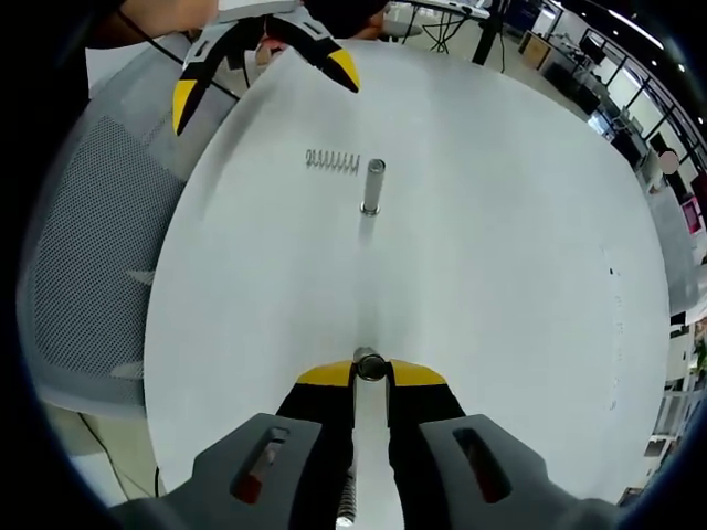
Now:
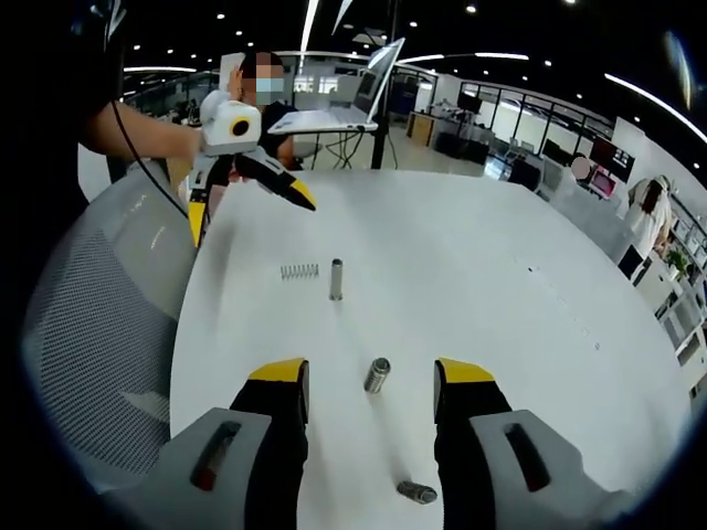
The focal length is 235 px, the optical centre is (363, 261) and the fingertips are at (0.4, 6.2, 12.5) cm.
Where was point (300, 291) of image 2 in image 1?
[325, 187]
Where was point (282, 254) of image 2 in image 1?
[317, 134]
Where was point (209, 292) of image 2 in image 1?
[213, 165]
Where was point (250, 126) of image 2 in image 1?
out of view
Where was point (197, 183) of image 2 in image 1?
[197, 56]
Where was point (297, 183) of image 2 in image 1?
[341, 54]
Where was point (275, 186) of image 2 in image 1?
[311, 54]
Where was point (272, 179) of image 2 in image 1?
[308, 46]
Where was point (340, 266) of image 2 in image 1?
[381, 171]
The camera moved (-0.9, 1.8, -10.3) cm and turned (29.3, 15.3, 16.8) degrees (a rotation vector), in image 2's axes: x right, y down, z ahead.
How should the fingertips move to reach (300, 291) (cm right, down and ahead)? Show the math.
Same point in image 1: (325, 187)
Lens distortion: small
With the camera's turn undone = (325, 187) rotated by (-29.3, -15.3, -16.8) degrees = (253, 334)
Parallax in x = 253 - 300 = -47 px
Pixels from centre = 253 - 363 = -110 px
Depth = (focal length · move right - pixels from centre · move ahead) / parallax = (235 · (-0.9) - (-110) · (-10.3)) / (-47) = (-211.5 - 1133) / (-47) = -1344.5 / (-47) = 28.6 cm
Right of the camera ≈ -8.0 cm
Down from the camera ≈ 3.8 cm
Offset = (right, down, depth) - fingertips = (-8.0, 3.8, 28.6) - (0.4, 6.2, 12.5) = (-8.4, -2.4, 16.1) cm
If I closed now, would that point be between the fingertips? no
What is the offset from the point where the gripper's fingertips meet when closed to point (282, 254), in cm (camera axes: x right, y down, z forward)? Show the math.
Same point in image 1: (317, 134)
Lens distortion: noticeable, but triangulation still works here
With the camera's turn undone = (317, 134) rotated by (-29.3, -15.3, -16.8) degrees = (238, 285)
Parallax in x = 238 - 282 = -44 px
Pixels from centre = 238 - 363 = -125 px
Depth = (focal length · move right - pixels from centre · move ahead) / parallax = (235 · (-0.9) - (-125) · (-10.3)) / (-44) = (-211.5 - 1287.5) / (-44) = -1499 / (-44) = 34.1 cm
Right of the camera ≈ -12.3 cm
Down from the camera ≈ -1.0 cm
Offset = (right, down, depth) - fingertips = (-12.3, -1.0, 34.1) - (0.4, 6.2, 12.5) = (-12.7, -7.2, 21.6) cm
If I closed now, would that point be between the fingertips? no
